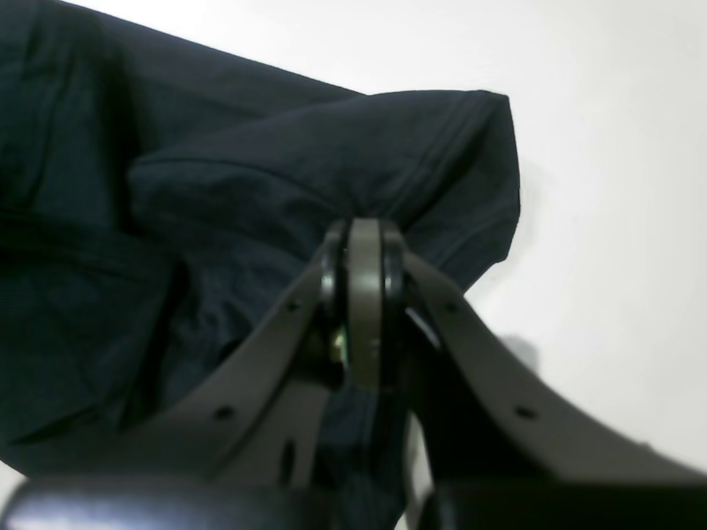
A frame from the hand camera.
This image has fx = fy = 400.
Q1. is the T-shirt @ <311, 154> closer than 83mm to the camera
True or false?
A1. false

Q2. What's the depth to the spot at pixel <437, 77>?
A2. 221mm

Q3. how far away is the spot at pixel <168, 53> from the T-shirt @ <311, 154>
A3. 130mm

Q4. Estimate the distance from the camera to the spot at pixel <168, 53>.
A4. 239mm

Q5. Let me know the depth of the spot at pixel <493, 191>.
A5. 181mm

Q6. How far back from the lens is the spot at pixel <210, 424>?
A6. 56mm

